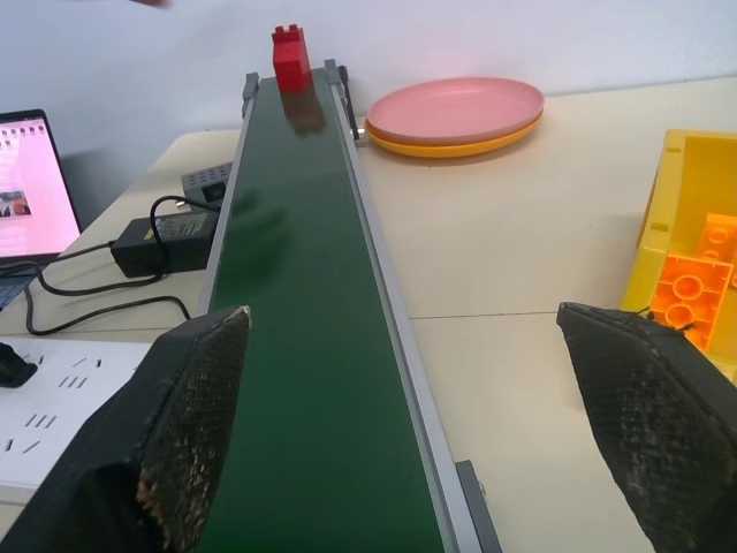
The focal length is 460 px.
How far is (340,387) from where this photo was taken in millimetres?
175

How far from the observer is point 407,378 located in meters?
0.17

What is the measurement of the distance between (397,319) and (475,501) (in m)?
0.09

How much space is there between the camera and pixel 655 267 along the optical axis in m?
0.20

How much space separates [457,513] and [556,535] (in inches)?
2.88

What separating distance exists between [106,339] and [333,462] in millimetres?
256

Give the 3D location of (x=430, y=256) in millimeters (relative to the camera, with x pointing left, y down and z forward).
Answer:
(-47, -16, 348)

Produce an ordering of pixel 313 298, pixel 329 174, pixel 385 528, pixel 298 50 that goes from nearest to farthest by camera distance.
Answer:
pixel 385 528, pixel 313 298, pixel 329 174, pixel 298 50

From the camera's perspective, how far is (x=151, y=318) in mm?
344

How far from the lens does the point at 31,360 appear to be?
28.8 centimetres

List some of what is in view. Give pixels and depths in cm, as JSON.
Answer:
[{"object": "red block", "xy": [290, 59], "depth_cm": 50.9}]

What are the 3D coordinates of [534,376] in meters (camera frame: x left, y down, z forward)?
(-0.089, 0.053, 0.242)

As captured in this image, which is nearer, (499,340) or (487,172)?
(499,340)

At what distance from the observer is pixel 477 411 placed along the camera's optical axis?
230mm

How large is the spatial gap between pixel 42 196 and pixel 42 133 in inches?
4.53

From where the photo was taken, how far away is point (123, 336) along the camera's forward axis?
0.33 m

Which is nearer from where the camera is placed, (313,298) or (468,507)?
(468,507)

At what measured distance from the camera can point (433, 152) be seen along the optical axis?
0.46 m
